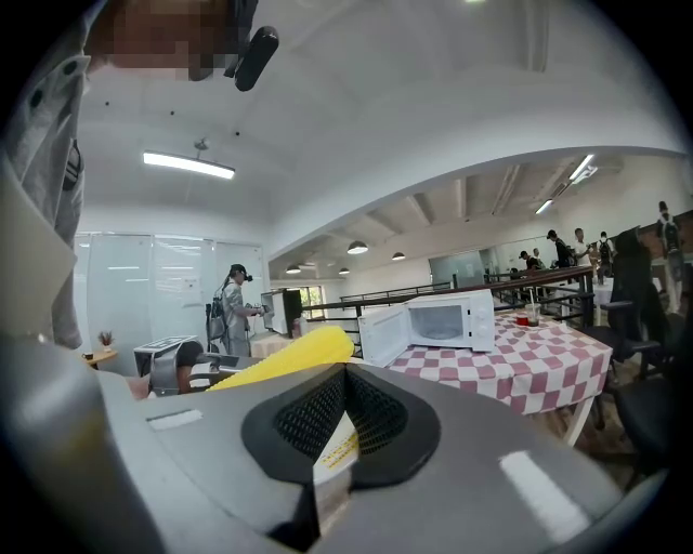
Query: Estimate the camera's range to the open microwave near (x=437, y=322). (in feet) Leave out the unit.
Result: 2.5
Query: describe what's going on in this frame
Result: A gripper with black mesh-textured pads is in the foreground, with a long yellow object just behind it. Past it, a white microwave with its door open sits on a table with a checkered cloth. Several people are around the large white room, including one at the left standing by a dark boxy appliance.
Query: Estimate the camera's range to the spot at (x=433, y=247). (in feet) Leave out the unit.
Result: 17.5
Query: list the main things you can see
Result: gripper, yellow object, white microwave, checkered tablecloth, table, chairs, railing, ceiling lights, people
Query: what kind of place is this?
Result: large white-walled indoor room
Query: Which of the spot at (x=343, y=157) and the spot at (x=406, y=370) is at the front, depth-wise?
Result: spot at (x=406, y=370)
